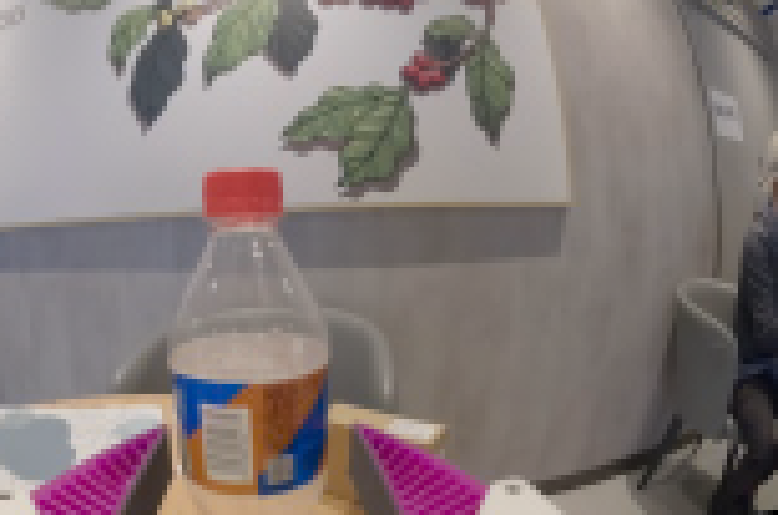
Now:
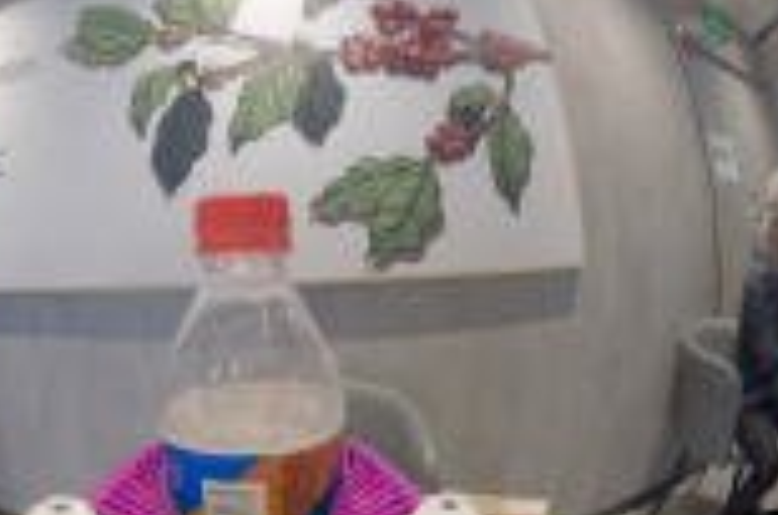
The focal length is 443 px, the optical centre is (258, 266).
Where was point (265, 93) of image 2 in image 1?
[239, 26]
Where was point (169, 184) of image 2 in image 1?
[145, 118]
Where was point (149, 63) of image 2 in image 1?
[128, 3]
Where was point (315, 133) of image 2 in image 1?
[287, 63]
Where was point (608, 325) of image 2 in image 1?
[597, 270]
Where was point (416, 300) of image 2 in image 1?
[390, 230]
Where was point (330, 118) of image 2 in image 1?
[303, 48]
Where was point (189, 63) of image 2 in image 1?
[166, 1]
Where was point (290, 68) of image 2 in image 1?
[264, 1]
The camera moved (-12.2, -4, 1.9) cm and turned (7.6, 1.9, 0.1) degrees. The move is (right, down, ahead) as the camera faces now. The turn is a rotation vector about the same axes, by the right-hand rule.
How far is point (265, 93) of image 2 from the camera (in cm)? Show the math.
Match in image 1: (239, 26)
Lens distortion: too large to triangulate
Depth by eye ≈ 124.7 cm
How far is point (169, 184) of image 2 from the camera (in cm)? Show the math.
Match in image 1: (145, 118)
Lens distortion: too large to triangulate
Depth by eye ≈ 129.0 cm
